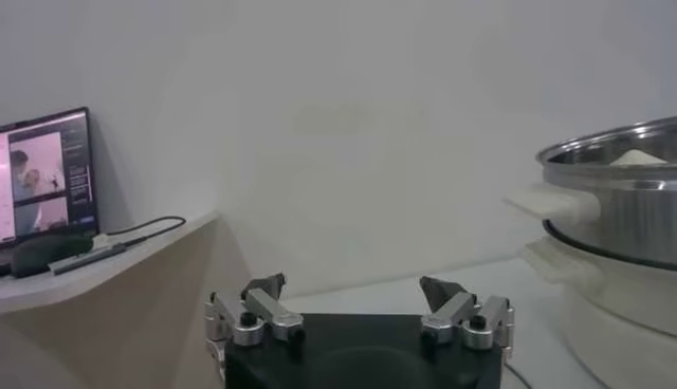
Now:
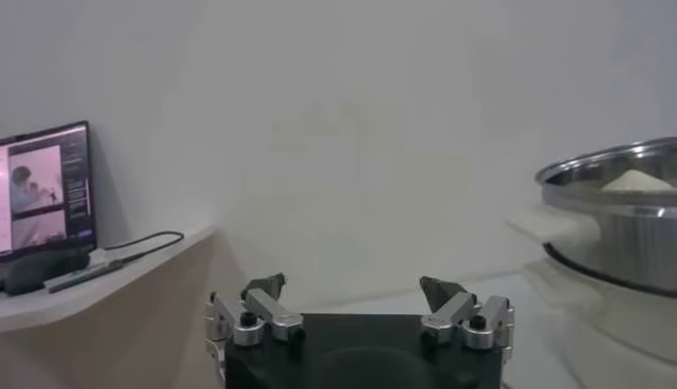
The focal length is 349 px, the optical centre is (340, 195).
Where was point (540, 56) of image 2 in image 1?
[542, 38]
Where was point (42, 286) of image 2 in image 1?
[47, 269]
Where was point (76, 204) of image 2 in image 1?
[78, 191]
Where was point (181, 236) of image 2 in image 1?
[183, 220]
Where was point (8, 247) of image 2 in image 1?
[12, 234]
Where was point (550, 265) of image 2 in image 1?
[549, 242]
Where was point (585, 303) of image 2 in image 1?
[584, 279]
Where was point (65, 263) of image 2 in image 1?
[68, 247]
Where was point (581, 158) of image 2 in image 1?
[582, 139]
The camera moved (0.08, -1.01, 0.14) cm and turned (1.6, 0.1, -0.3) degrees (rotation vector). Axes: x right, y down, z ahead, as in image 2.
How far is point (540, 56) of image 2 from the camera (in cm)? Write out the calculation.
Match in image 1: (542, 38)
Lens distortion: small
Corrected for the turn = (542, 38) rotated by (-1.6, -0.1, 0.3) degrees = (540, 51)
Parallax in y = 51 − 56 = -5 px, too small to triangulate
Depth by eye ≈ 58.3 cm
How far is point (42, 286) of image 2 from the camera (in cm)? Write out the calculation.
Match in image 1: (47, 269)
Lens distortion: small
Corrected for the turn = (47, 269) rotated by (-1.6, -0.1, 0.3) degrees = (44, 278)
Parallax in y = 278 − 286 = -8 px, too small to triangulate
Depth by eye ≈ 42.4 cm
